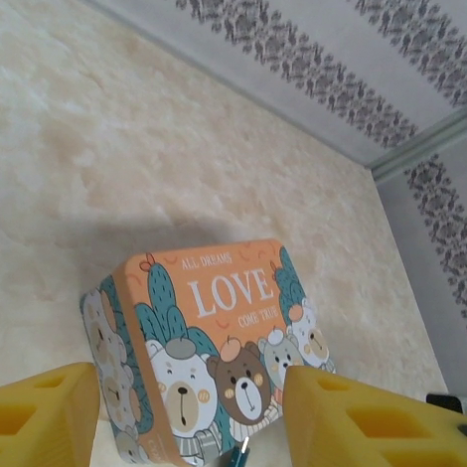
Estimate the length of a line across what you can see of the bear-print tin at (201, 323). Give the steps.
Physical size ~ 12.6 cm
Opposite edges: (181, 250), (235, 442)
Size in pixels = sqrt((235 - 181)**2 + (442 - 250)**2) = 199 px
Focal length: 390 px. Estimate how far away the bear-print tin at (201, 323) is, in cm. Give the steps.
Depth = focal length * physical size / size in pixels = 390 * 12.6 / 199 = 24.7 cm
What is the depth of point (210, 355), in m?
0.251
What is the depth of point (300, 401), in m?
0.082
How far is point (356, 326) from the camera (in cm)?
51.1
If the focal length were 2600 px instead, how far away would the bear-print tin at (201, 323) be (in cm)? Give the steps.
Depth = focal length * physical size / size in pixels = 2600 * 12.6 / 199 = 164.6 cm
